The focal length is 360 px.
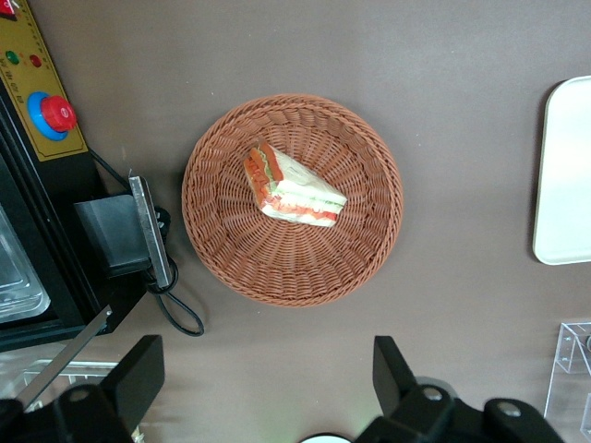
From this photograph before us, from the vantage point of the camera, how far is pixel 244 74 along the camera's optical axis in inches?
18.57

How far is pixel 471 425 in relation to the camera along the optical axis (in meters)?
0.098

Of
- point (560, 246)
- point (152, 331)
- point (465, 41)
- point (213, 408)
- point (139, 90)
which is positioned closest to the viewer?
point (465, 41)

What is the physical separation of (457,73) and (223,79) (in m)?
0.308

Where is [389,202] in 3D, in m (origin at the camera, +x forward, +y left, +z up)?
(0.469, -0.119, 0.031)

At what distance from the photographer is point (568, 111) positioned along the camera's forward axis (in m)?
0.472

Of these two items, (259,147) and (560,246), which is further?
(560,246)

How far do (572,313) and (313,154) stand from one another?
19.47 inches

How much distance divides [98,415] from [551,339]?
0.705 m

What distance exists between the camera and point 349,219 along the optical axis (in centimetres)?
52.0

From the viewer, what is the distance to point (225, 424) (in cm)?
67.8

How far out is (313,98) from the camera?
425mm

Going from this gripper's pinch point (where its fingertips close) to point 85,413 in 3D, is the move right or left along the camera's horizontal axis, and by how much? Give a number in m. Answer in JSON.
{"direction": "left", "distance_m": 0.045}

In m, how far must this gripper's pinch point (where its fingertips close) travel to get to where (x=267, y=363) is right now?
0.502

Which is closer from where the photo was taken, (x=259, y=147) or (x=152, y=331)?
(x=259, y=147)

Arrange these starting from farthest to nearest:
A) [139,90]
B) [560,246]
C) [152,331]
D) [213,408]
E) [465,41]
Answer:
[213,408] > [152,331] > [560,246] > [139,90] > [465,41]

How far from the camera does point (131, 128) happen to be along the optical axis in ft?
1.638

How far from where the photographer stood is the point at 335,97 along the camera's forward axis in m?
0.478

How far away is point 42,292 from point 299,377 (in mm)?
418

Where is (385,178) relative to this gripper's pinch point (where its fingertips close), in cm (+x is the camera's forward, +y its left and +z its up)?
(29.6, -12.4, 11.4)

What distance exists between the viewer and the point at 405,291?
57.2cm

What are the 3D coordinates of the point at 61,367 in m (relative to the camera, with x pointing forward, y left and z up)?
(0.360, 0.240, -0.143)

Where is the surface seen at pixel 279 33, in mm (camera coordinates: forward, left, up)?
(454, 24, 246)

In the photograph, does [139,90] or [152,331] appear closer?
[139,90]

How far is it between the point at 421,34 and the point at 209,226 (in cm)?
37.8

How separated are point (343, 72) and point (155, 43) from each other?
24.7 cm

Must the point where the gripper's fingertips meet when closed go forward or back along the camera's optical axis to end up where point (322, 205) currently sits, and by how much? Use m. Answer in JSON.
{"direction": "forward", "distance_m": 0.293}
